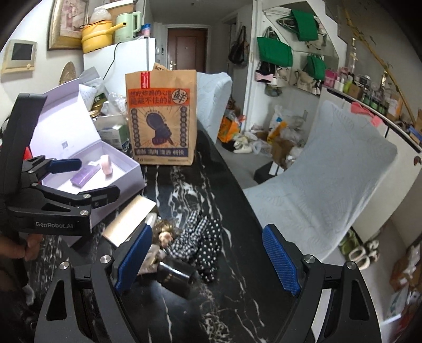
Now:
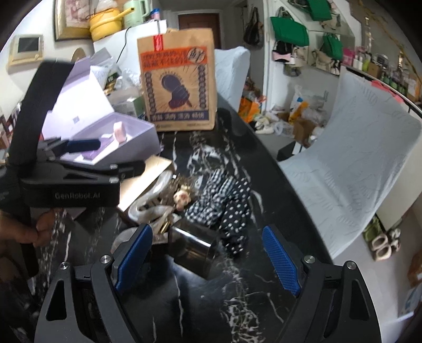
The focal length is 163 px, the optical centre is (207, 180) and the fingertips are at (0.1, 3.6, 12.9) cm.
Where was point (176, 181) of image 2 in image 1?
[160, 224]
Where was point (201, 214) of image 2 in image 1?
[181, 250]
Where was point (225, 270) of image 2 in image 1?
[201, 292]
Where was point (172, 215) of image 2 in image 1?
[159, 252]
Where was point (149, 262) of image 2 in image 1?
[142, 286]
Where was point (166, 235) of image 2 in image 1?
[154, 266]
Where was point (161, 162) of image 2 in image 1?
[146, 203]
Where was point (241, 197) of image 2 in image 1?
[213, 236]
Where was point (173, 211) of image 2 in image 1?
[159, 248]
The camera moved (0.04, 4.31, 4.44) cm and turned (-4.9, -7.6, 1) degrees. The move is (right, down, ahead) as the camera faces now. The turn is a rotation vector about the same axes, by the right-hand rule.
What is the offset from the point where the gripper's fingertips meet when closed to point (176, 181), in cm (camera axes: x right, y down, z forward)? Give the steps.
Match in image 1: (160, 224)
Lens distortion: too large to triangulate
Depth ≈ 19.4 cm
Right of the camera = (x - centre x) * depth / focal length = (176 - 207) * 19.4 / 163 = -3.7 cm
Down from the camera = (y - centre y) * depth / focal length = (181 - 180) * 19.4 / 163 = 0.1 cm
From the fingertips = (right, down, depth) - fingertips = (-3.7, 0.1, 19.4) - (0.1, 3.6, 12.9) = (-3.8, -3.5, 6.5) cm
Between the fingers? no
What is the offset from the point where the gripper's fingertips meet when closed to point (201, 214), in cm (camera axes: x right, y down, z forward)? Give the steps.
Match in image 1: (181, 250)
Lens distortion: too large to triangulate
Depth ≈ 17.6 cm
Right of the camera = (x - centre x) * depth / focal length = (201 - 207) * 17.6 / 163 = -0.6 cm
Down from the camera = (y - centre y) * depth / focal length = (214 - 180) * 17.6 / 163 = 3.7 cm
From the fingertips = (right, down, depth) - fingertips = (-0.6, 3.7, 17.6) - (0.1, 3.6, 12.9) = (-0.7, 0.1, 4.7) cm
Between the fingers? no
